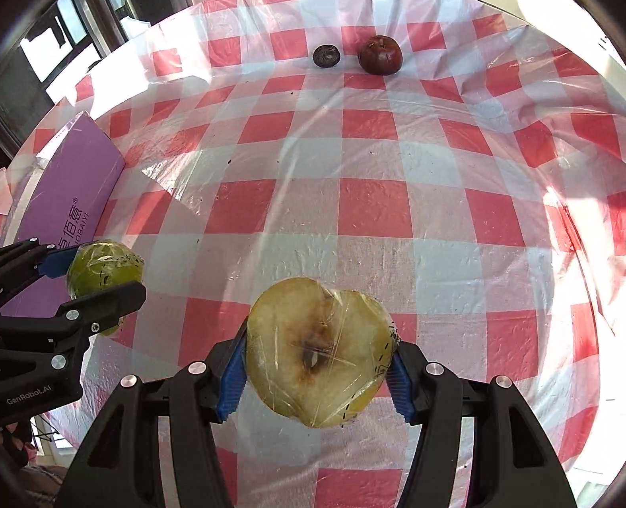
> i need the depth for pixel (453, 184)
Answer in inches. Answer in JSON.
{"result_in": 7.4}
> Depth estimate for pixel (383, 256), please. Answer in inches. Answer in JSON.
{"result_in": 6.7}
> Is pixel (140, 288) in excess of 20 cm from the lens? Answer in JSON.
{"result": false}
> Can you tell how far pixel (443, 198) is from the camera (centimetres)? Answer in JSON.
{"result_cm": 18.4}
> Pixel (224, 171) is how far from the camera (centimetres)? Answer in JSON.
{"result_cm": 22.4}
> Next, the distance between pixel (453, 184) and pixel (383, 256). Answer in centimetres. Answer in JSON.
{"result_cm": 10.2}
